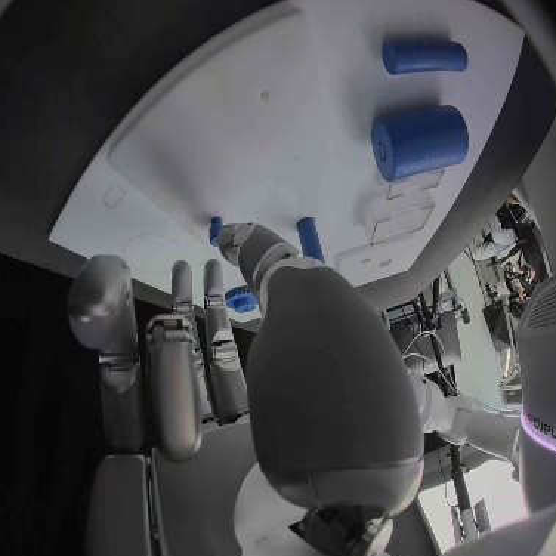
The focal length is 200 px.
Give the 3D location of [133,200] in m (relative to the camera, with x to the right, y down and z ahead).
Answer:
(-0.100, -0.047, 0.114)

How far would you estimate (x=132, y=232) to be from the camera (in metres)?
0.135

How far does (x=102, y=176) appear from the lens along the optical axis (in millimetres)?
90

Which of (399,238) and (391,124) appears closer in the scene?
(391,124)

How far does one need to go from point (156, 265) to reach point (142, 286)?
0.197 feet

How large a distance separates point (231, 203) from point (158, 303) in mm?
220

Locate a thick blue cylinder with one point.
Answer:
[422,139]

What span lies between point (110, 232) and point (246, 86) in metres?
0.141

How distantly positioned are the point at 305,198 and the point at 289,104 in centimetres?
6.4

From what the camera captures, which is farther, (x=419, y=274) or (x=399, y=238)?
(x=419, y=274)

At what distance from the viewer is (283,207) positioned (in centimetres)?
14.5

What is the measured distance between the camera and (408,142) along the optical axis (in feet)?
0.305

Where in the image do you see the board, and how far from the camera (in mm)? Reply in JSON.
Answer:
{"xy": [275, 101], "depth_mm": 81}

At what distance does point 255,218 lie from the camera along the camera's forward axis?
14.7 cm

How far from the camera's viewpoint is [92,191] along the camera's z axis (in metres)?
0.093

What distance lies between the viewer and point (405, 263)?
0.345 meters

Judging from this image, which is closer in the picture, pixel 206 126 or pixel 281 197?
pixel 206 126

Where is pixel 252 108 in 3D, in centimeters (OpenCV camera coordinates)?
(-1.0, -6.4, 8.1)

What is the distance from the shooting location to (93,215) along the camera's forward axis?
4.21 inches
